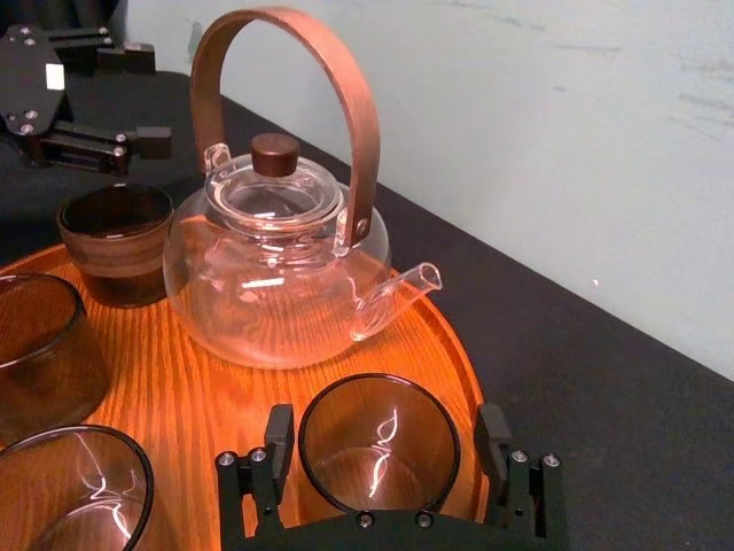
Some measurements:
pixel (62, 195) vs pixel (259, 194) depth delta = 16.0cm
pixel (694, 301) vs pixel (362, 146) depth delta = 11.7cm
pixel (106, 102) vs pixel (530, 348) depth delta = 28.2cm
